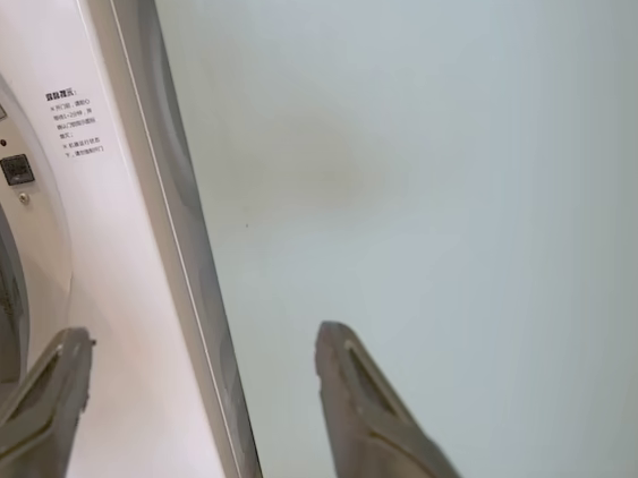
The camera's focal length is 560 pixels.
Find the distance between the surface at [636, 39] and the camera. A rough figure will do.
Maybe 15 in.
Determine whether the surface at [138, 86] is located at a distance greater than 20 in from the camera. (yes/no)
no
How far would I have to move to get from the surface at [605, 155] to the surface at [257, 464] in a straight line? A rough figure will do.
Approximately 19 in.
So how much further back is the surface at [200, 288] than the surface at [434, 58], then? A rough figure will do.
Around 3 in deeper.
In terms of distance to the camera, which is greater: the surface at [257, 464] or the surface at [605, 155]?
the surface at [257, 464]
Say the depth of the surface at [282, 118]. A rough figure will do.
I'd say 15 in.
Measure how far the surface at [282, 118] and the surface at [200, 288] are from each other. A rough figure will do.
I'd say 6 in.
